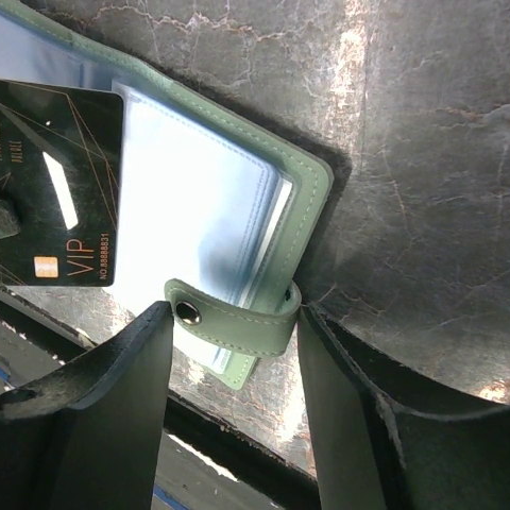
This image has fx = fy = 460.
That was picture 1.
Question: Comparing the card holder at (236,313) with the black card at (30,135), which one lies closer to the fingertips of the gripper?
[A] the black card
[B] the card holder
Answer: [B]

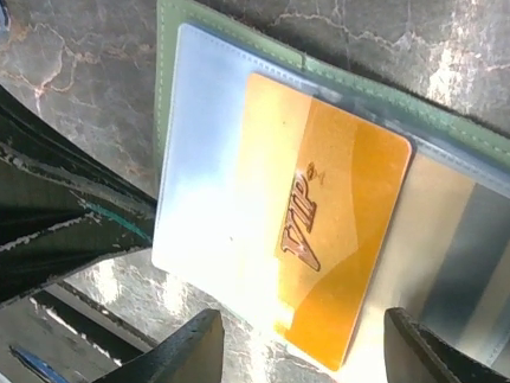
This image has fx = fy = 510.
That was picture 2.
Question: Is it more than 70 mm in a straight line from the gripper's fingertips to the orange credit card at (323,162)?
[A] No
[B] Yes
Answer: [A]

